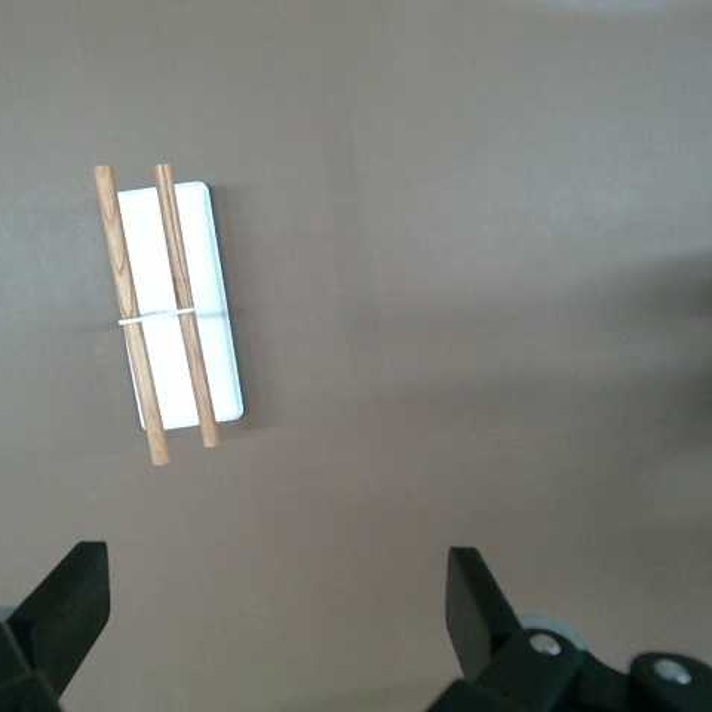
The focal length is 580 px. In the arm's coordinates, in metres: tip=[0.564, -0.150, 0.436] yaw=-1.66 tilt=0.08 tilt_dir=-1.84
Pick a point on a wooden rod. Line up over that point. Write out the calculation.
Wooden rod: pixel (126, 297)
Where the gripper would land: (272, 379)
Gap right in the picture ≈ -0.112 m
Gap up in the picture ≈ 0.086 m
Picture right, in the arm's axes = (cos(yaw), sin(yaw)) = (cos(-1.66), sin(-1.66)) = (-0.089, -0.996)
Picture up, in the arm's axes = (-sin(yaw), cos(yaw)) = (0.996, -0.089)
Move = gap right × picture right + gap up × picture up = -0.112 × (-0.089, -0.996) + 0.086 × (0.996, -0.089) = (0.096, 0.104) m
New position = tip + move = (0.564, -0.150) + (0.096, 0.104) = (0.660, -0.046) m
Distance to move = √(0.096² + 0.104²) = 0.142 m
Lined up before moving (within 0.02 m)? 0.142 ≥ 0.02, so no
